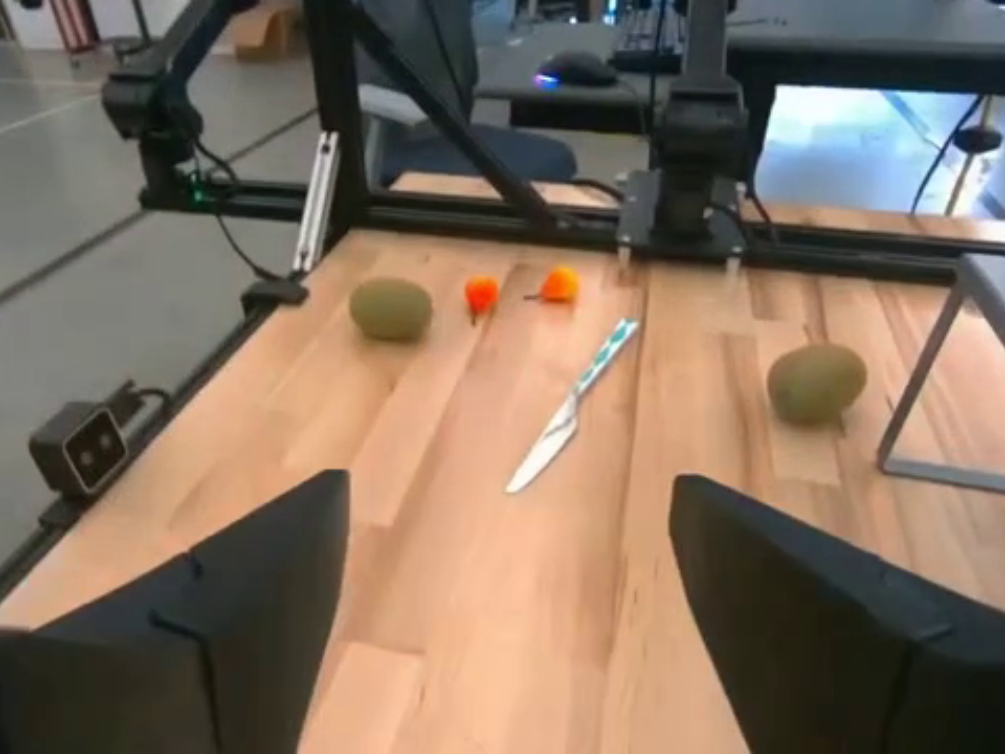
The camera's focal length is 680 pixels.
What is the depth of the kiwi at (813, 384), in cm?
45.3
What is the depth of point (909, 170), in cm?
315.8
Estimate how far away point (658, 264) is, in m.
0.692
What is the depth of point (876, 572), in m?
0.071
